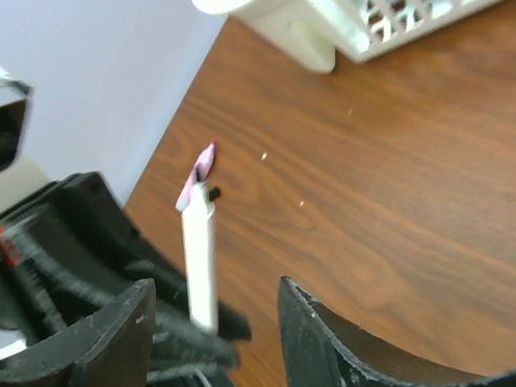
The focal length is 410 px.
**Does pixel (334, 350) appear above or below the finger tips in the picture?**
In the picture, pixel (334, 350) is below the finger tips.

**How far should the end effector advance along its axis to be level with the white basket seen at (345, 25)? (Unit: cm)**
That'd be 29.5 centimeters.

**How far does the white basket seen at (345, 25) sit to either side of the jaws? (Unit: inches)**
4.5 inches right, more or less.

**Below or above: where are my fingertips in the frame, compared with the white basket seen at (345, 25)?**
In the frame, the fingertips are below the white basket seen at (345, 25).

